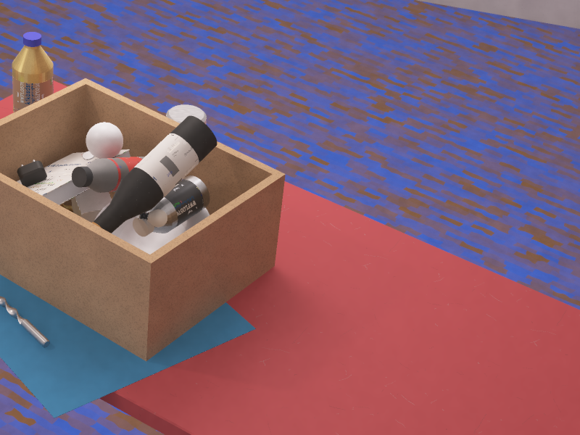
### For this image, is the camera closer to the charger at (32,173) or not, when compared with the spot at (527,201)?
yes

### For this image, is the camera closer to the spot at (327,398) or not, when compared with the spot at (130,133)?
yes

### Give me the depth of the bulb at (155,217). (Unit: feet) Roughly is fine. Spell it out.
six feet

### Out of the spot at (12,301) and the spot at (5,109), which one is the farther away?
the spot at (5,109)

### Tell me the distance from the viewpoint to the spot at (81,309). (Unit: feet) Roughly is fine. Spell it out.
six feet

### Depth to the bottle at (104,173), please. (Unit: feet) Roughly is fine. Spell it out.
six feet

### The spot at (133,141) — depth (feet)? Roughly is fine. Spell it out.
seven feet

